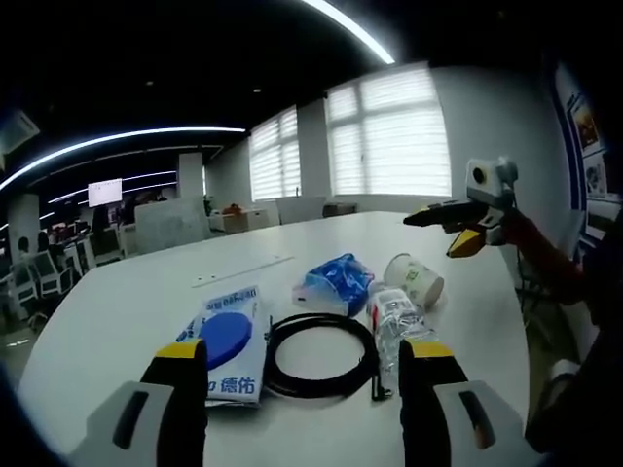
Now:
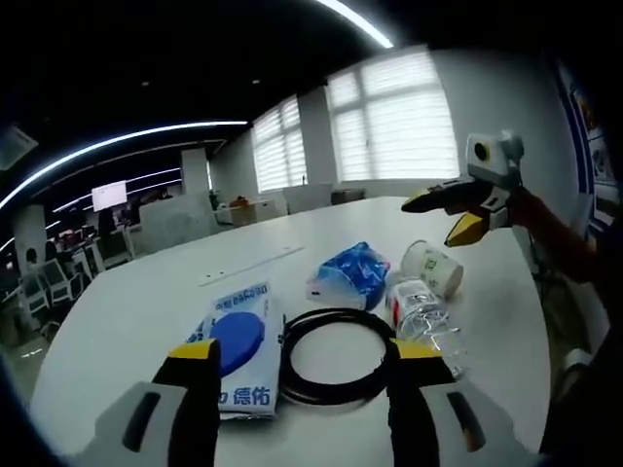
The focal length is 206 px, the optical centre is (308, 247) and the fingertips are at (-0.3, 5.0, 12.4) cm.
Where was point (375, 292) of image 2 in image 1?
[357, 300]
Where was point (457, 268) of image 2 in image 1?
[437, 279]
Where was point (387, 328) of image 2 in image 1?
[367, 333]
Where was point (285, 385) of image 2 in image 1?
[269, 380]
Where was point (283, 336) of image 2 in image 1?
[269, 334]
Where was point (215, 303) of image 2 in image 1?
[206, 303]
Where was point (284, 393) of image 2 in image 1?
[268, 387]
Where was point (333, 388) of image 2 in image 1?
[315, 383]
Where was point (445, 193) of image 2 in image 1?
[443, 210]
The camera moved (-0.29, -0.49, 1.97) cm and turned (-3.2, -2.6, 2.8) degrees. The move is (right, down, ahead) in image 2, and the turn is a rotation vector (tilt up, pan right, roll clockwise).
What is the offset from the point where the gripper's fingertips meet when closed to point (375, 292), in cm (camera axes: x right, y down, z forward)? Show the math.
In image 1: (357, 300)
Lens distortion: small
Without the rotation = (357, 300) rotated by (3.2, 2.6, -2.8) degrees = (369, 286)
Shift in x = 369 - 375 = -6 px, too small to triangulate
Depth by eye ≈ 26.6 cm
Right of the camera ≈ 9.1 cm
Down from the camera ≈ 6.1 cm
Offset = (right, down, depth) - fingertips = (9.1, 6.1, 26.6) - (-0.3, 5.0, 12.4) = (9.4, 1.1, 14.2) cm
If I closed now, would that point be between the fingertips? no
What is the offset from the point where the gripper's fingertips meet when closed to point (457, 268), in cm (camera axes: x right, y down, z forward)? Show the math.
In image 1: (437, 279)
Lens distortion: too large to triangulate
Depth by eye ≈ 22.7 cm
Right of the camera ≈ 20.4 cm
Down from the camera ≈ 2.8 cm
Offset = (right, down, depth) - fingertips = (20.4, 2.8, 22.7) - (-0.3, 5.0, 12.4) = (20.7, -2.2, 10.3) cm
If I closed now, would that point be between the fingertips? no
